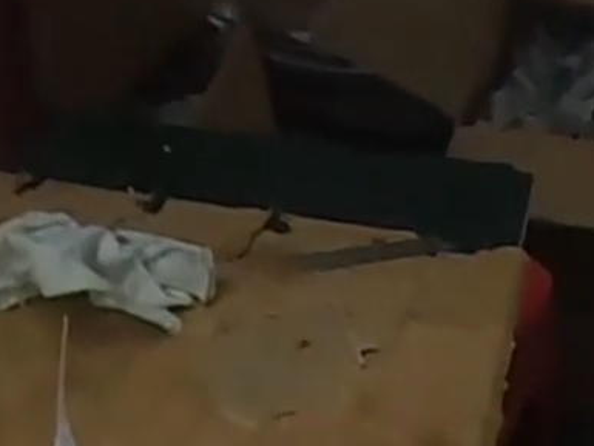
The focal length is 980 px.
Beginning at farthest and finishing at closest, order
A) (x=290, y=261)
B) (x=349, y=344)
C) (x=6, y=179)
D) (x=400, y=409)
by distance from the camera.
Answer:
(x=6, y=179)
(x=290, y=261)
(x=349, y=344)
(x=400, y=409)

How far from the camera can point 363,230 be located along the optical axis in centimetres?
56.6

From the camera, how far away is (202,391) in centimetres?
44.6

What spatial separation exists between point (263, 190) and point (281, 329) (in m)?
0.216

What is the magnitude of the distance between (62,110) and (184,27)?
1.203 feet

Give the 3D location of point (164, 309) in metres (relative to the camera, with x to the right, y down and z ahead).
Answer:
(-0.066, 0.043, 0.494)

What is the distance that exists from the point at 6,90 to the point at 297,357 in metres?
0.313

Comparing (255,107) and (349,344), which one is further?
(255,107)

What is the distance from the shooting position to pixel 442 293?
1.696 feet

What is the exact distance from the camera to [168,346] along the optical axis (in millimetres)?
475

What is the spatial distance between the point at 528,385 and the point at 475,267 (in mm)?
807

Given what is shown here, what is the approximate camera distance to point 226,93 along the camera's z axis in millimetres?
1101

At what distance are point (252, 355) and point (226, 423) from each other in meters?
0.049

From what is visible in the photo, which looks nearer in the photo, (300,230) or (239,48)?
(300,230)

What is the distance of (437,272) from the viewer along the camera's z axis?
1.754ft

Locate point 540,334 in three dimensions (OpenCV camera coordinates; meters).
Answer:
(0.308, 0.141, 1.227)

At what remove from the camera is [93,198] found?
0.614m

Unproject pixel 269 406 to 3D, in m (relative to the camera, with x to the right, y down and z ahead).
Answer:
(-0.012, 0.081, 0.434)

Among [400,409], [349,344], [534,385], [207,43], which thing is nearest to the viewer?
[400,409]

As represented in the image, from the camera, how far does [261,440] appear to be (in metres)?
0.419

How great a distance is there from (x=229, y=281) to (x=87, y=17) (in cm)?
60.3

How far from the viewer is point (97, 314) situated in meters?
0.494

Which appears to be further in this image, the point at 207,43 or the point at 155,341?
the point at 207,43
